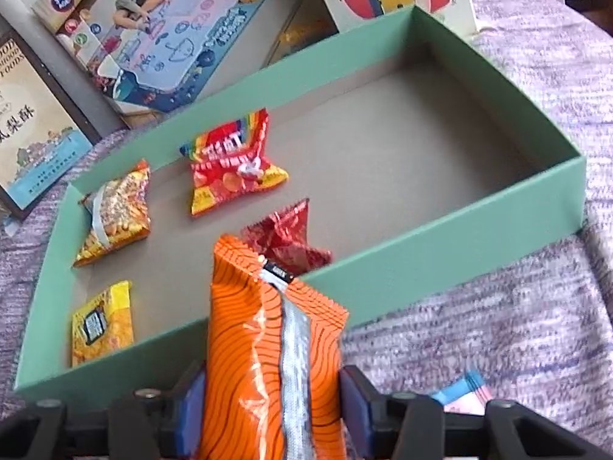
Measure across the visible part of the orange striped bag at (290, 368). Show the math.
Real span ~ 3.8 cm
Edges: (206, 366), (338, 370)
Span in the image = sqrt((338 - 206)**2 + (370 - 366)**2) = 132 px
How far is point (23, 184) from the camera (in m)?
0.558
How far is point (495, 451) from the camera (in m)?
0.070
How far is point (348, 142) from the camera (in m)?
0.343
